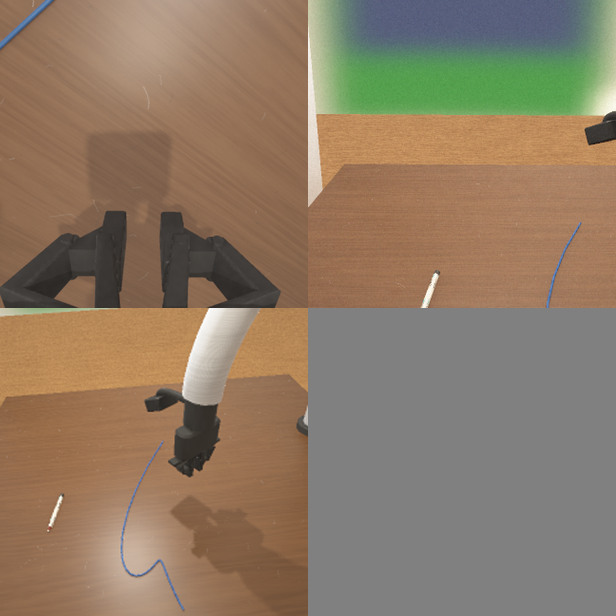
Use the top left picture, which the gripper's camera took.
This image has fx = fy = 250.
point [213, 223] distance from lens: 0.23 m
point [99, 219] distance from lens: 0.23 m
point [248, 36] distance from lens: 0.17 m
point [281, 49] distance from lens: 0.17 m
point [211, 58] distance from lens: 0.17 m
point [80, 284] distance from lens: 0.27 m
